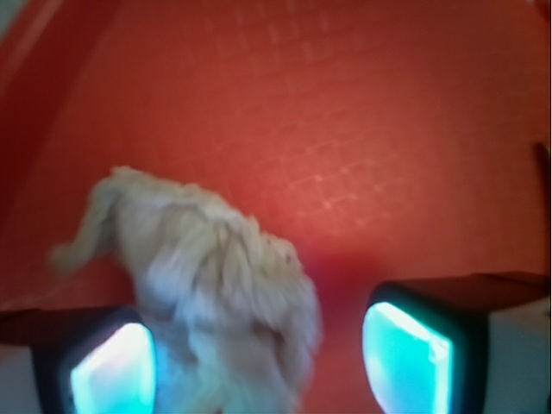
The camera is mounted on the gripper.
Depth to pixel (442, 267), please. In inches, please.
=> 3.8in
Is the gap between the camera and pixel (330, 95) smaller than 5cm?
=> no
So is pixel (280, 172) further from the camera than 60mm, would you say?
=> yes
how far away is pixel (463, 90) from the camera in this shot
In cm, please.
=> 9.7cm
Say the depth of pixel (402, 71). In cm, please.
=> 9.5cm
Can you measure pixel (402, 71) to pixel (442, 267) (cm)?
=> 7.0cm
